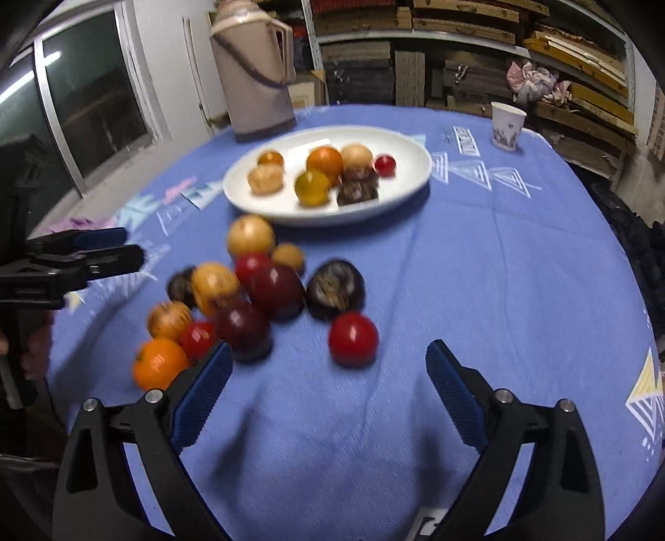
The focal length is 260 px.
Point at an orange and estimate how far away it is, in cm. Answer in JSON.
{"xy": [160, 362], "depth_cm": 13.4}
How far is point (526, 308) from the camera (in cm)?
15.6
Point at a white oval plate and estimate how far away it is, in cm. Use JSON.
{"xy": [407, 175], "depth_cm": 28.4}
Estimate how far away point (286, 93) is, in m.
0.475
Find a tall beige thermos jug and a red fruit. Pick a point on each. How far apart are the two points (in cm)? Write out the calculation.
Tall beige thermos jug: at (258, 71), depth ~ 37.7 cm
Red fruit: at (353, 339), depth ~ 14.3 cm
Difference in the image plane ~ 46.9 cm
Depth difference = 37.7 - 14.3 = 23.4 cm
Distance = sqrt(difference in the image plane**2 + depth difference**2) = sqrt(46.9**2 + 23.4**2) = 52.4 cm
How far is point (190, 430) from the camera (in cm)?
6.6
